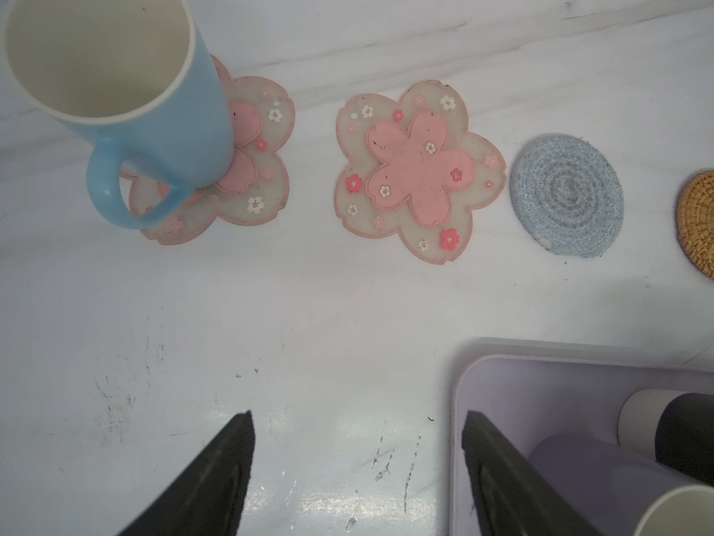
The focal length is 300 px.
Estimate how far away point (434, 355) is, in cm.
23.8
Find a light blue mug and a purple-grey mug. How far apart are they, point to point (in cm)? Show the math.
Light blue mug: pixel (135, 116), depth: about 13.4 cm
Purple-grey mug: pixel (608, 474), depth: about 17.8 cm
Offset across the image: about 30.5 cm
Depth offset = 17.8 - 13.4 = 4.4 cm
Distance = sqrt(offset across the image^2 + depth offset^2) = sqrt(30.5^2 + 4.4^2) = 30.8 cm
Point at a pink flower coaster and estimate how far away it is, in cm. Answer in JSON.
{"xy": [260, 186], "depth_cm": 24.3}
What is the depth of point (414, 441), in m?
0.226
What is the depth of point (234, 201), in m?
0.239
